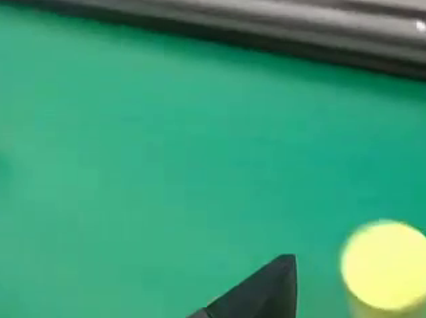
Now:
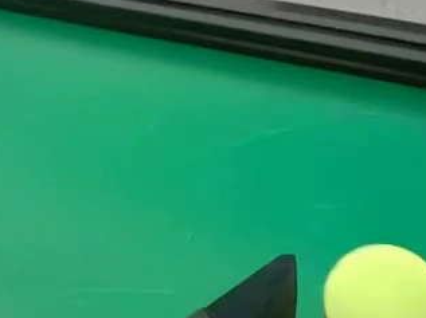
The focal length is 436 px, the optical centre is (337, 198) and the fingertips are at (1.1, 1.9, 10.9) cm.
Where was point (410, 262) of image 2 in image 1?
[414, 239]
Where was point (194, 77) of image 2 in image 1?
[258, 81]
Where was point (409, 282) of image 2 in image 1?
[413, 254]
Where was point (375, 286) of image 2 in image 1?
[385, 256]
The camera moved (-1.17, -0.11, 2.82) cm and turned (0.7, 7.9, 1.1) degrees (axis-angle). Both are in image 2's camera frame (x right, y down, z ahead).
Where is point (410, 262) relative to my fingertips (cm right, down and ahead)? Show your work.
Same point in image 1: (414, 239)
Lens distortion: small
With the camera's turn undone = (414, 239) rotated by (-0.7, -7.9, -1.1) degrees = (354, 243)
Disparity in x = 354 − 410 = -56 px
Pixels from centre = 354 − 337 = 17 px
Depth = (focal length × move right − pixels from centre × move ahead) ÷ disparity = (436 × (-1.17) − 17 × 2.82) ÷ (-56) = (-510.12 − 47.94) ÷ (-56) = -558.06 ÷ (-56) = 10.0 cm
Right of the camera = (x − centre x) × depth ÷ focal length = (410 − 337) × 10.0 ÷ 436 = 1.7 cm
Down from the camera = (y − centre y) × depth ÷ focal length = (262 − 198) × 10.0 ÷ 436 = 1.5 cm
Offset = (right, down, depth) − fingertips = (1.7, 1.5, 10.0) − (1.1, 1.9, 10.9) = (0.6, -0.4, -0.9) cm
Between the fingers? yes
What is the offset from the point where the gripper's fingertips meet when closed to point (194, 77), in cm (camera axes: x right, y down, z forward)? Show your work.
Same point in image 1: (258, 81)
Lens distortion: small
With the camera's turn undone = (258, 81) rotated by (-0.7, -7.9, -1.1) degrees = (192, 85)
Disparity in y = 85 − 77 = 8 px, too small to triangulate
Depth ≈ 22.1 cm
Right of the camera = (x − centre x) × depth ÷ focal length = (194 − 337) × 22.1 ÷ 436 = -7.2 cm
Down from the camera = (y − centre y) × depth ÷ focal length = (77 − 198) × 22.1 ÷ 436 = -6.1 cm
Offset = (right, down, depth) − fingertips = (-7.2, -6.1, 22.1) − (1.1, 1.9, 10.9) = (-8.3, -8.0, 11.2) cm
Between the fingers? no
